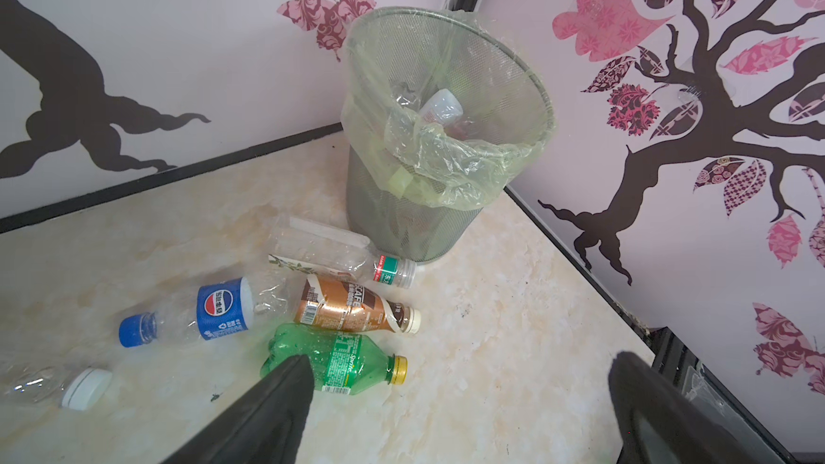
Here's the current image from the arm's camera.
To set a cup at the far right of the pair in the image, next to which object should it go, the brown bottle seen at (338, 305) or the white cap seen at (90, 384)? the brown bottle
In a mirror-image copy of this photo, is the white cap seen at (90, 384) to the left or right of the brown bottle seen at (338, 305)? right
